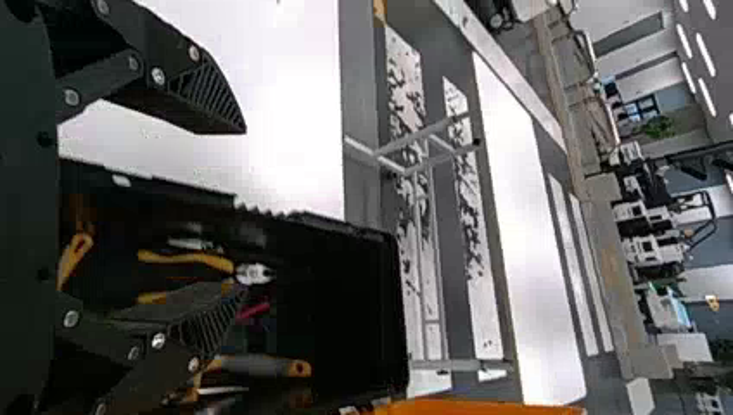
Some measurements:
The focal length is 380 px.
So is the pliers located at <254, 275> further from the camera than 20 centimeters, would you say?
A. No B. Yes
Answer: B.
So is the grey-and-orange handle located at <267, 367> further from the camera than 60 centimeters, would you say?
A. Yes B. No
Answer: B.
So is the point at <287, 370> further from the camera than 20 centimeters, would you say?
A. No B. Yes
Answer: B.
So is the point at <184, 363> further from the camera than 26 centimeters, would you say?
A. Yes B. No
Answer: B.
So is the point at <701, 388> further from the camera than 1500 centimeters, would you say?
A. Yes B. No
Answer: B.
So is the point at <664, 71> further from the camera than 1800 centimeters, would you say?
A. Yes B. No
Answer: B.
